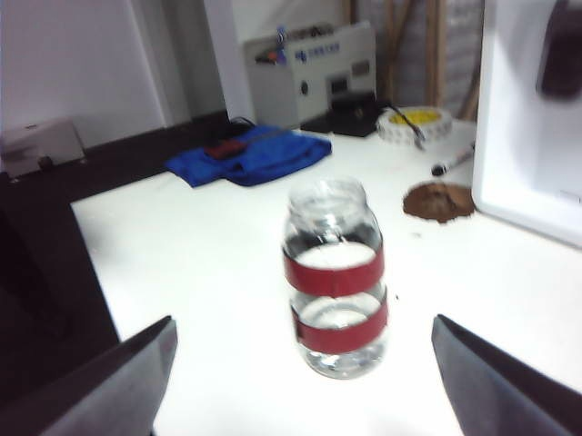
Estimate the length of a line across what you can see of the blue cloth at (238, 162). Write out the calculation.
Physical size ≈ 20.2 cm
Edges: (186, 181), (311, 136)
Size in the image = √((311 - 186)² + (181 - 136)²) = 133 px
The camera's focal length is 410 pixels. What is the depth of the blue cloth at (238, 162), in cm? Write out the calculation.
Depth = focal length × physical size / size in the image = 410 × 20.2 / 133 = 62.3 cm
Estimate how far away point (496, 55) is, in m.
0.360
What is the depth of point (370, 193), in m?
0.520
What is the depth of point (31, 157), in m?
3.373
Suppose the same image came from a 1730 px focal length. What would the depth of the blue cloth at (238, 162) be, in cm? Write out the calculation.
Depth = focal length × physical size / size in the image = 1730 × 20.2 / 133 = 262.8 cm
